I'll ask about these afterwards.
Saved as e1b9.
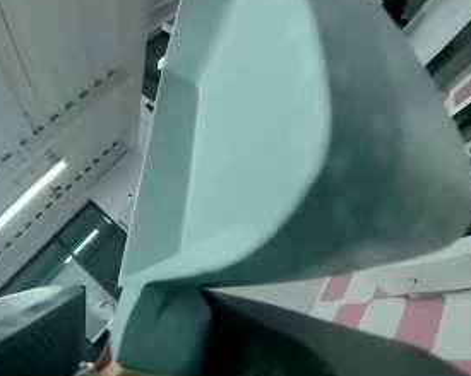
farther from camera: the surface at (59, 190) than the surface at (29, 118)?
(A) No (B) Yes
B

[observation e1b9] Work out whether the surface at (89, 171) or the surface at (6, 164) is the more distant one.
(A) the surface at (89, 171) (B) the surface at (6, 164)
A

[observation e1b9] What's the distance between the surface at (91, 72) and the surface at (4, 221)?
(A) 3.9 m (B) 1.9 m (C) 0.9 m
B

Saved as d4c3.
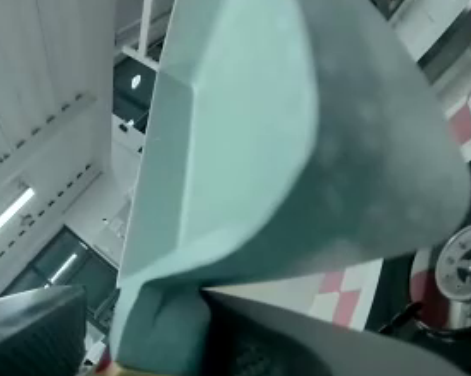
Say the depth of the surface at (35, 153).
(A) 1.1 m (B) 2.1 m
B

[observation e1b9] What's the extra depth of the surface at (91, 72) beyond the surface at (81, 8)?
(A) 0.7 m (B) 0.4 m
A

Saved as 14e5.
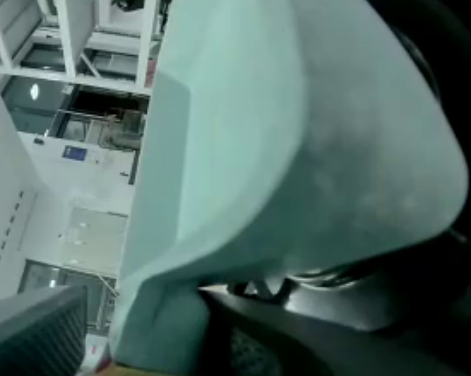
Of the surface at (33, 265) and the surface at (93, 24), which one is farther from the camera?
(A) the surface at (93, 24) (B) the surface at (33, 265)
B

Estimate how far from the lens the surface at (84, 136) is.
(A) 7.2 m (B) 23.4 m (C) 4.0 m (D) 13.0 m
C

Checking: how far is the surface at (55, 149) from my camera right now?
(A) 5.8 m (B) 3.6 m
B

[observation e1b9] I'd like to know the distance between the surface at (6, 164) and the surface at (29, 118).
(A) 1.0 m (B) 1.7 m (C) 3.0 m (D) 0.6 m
D

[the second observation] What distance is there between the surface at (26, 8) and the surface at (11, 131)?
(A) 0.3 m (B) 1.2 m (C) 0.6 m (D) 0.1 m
B

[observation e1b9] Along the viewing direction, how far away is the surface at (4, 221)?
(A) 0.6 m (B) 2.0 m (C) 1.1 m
B

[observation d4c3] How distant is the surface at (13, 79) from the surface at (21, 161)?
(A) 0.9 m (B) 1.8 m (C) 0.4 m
A

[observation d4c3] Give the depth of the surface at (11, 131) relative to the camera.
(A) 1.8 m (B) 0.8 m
A

